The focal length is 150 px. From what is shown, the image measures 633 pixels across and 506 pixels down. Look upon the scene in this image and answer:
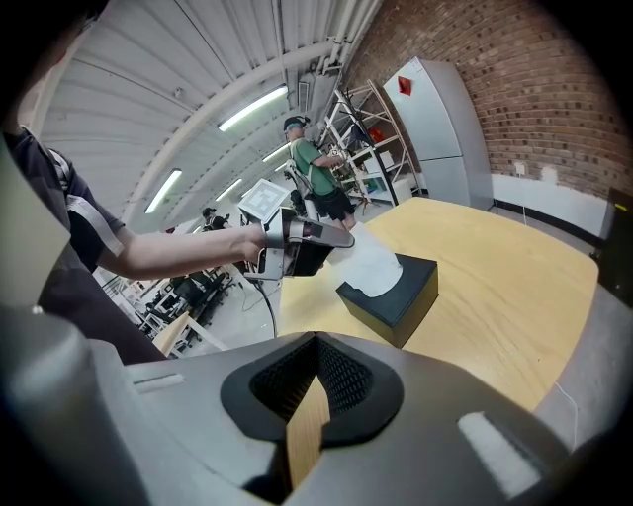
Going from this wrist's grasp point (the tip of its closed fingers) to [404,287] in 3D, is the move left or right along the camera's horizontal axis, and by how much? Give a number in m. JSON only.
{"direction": "right", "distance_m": 0.121}

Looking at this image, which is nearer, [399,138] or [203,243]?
[203,243]

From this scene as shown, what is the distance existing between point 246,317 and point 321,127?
4343 millimetres

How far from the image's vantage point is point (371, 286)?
20.5 cm

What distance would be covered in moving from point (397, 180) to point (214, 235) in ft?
8.826

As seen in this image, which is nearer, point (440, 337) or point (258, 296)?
point (440, 337)

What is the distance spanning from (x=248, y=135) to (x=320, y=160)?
10.683ft

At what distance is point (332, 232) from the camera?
0.226 m

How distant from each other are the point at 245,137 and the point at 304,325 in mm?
4389

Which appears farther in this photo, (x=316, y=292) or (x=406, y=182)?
(x=406, y=182)

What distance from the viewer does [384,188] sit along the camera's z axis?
2.606 m

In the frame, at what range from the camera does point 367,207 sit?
2.926m

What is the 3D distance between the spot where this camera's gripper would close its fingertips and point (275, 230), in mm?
141

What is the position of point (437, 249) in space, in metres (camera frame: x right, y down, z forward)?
(0.263, -0.016, 0.272)

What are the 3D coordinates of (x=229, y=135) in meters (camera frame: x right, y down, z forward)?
(-1.859, -2.606, 2.424)

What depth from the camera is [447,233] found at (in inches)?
11.30

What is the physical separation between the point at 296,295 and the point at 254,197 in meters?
0.291

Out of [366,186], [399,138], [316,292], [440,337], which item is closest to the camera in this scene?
[440,337]

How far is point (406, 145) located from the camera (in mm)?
1790

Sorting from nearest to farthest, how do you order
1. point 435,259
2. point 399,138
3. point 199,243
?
point 199,243, point 435,259, point 399,138

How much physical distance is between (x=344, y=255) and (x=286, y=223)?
0.106 m

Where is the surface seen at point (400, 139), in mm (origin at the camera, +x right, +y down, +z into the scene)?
(1275, -1786, 1756)

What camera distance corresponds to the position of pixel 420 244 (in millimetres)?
313

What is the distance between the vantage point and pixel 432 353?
0.480 ft

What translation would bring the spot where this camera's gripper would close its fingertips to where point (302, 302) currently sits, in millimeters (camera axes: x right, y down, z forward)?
(-30, 68, 275)

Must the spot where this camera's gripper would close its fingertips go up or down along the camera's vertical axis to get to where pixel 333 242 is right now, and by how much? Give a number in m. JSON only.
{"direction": "up", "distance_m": 0.075}

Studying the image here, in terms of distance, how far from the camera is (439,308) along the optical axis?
0.186 metres
